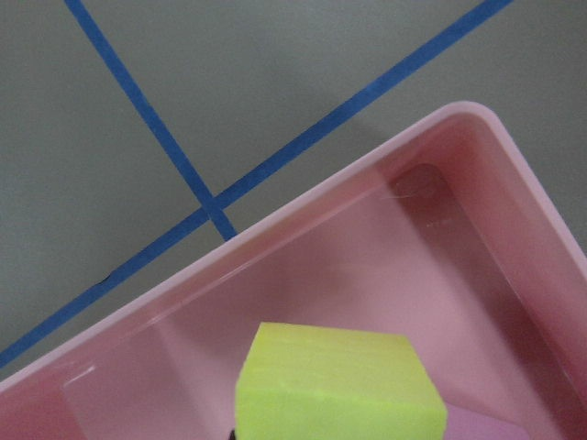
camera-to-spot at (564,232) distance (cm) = 14.5
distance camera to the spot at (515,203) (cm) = 17.1
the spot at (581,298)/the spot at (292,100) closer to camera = spot at (581,298)
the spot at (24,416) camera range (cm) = 27.7
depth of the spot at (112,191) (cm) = 29.3
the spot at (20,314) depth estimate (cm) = 31.3
